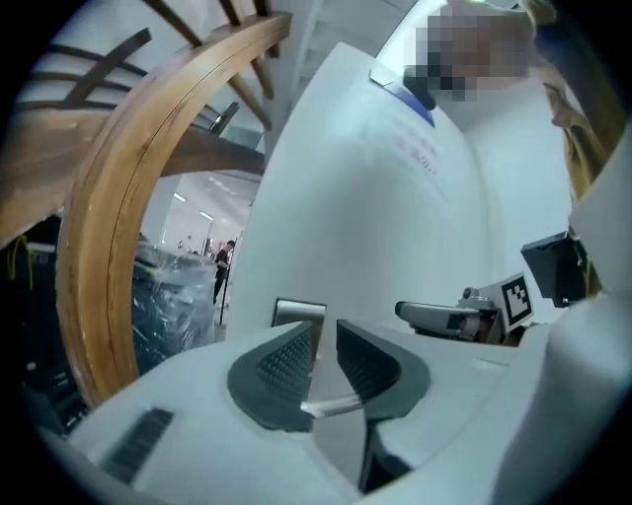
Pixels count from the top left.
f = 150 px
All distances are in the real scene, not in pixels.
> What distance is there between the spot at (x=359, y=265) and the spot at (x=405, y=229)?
around 123 millimeters
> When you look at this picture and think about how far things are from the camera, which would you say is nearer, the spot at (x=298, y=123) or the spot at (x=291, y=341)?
the spot at (x=291, y=341)
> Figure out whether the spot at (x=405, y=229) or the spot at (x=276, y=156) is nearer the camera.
the spot at (x=276, y=156)
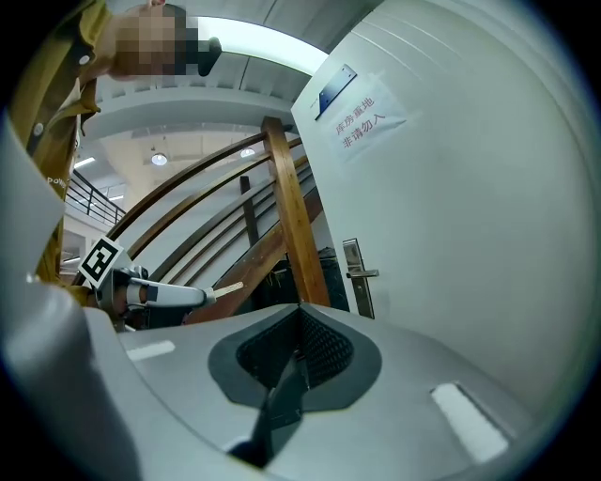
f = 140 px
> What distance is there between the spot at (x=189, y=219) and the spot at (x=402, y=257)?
around 2531 millimeters
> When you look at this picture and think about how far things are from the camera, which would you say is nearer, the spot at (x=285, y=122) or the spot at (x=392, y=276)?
the spot at (x=392, y=276)
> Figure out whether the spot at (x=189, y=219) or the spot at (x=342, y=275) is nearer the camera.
the spot at (x=342, y=275)
